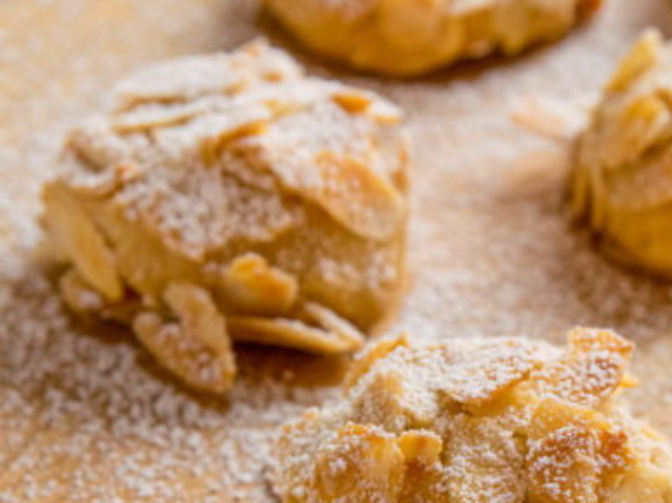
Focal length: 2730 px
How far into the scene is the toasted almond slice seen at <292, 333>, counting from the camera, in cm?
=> 30.7
